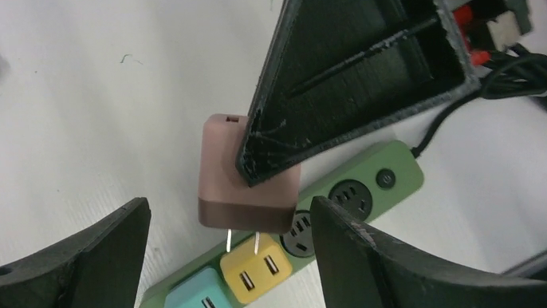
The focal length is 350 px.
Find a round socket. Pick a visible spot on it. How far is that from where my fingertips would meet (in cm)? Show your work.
Where the fingertips would meet: at (229, 204), depth ~ 14.9 cm
Round socket: at (349, 192), depth ~ 26.8 cm
Ahead = object depth - fingertip depth = 26.8 - 14.9 = 11.9 cm
Right of the fingertips ~ 9.2 cm
Down from the fingertips ~ 0.6 cm
Total distance = sqrt(ahead**2 + right**2 + down**2) = sqrt(11.9**2 + 9.2**2 + 0.6**2) = 15.1 cm
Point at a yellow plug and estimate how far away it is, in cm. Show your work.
Pixel: (255, 272)
Opposite edges: (228, 284), (281, 249)
Apparent size = sqrt((281 - 228)**2 + (284 - 249)**2) = 64 px
Real size ~ 3.9 cm
Depth = focal length * real size / apparent size = 350 * 3.9 / 64 = 21.3 cm
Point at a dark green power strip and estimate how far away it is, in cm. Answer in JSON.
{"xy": [382, 174], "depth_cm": 27.2}
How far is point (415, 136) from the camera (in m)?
0.31
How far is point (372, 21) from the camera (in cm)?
10.8
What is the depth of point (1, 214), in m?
0.27
